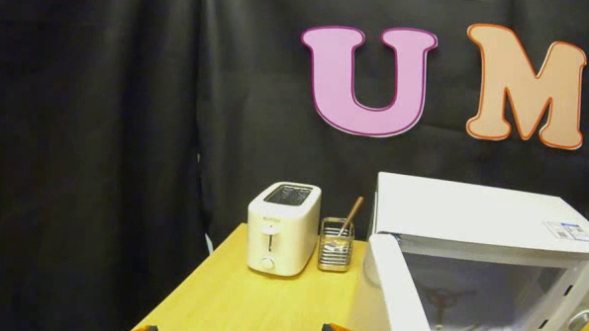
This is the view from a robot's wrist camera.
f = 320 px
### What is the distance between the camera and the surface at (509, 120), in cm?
62.3 cm.

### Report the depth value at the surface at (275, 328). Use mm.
Roughly 462 mm from the viewpoint.

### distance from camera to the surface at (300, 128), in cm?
Somewhere near 81.4 cm.

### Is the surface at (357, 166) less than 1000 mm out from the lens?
yes

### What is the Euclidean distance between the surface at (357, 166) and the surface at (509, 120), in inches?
Somewhere around 16.5 in.

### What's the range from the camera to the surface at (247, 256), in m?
Its depth is about 0.642 m.

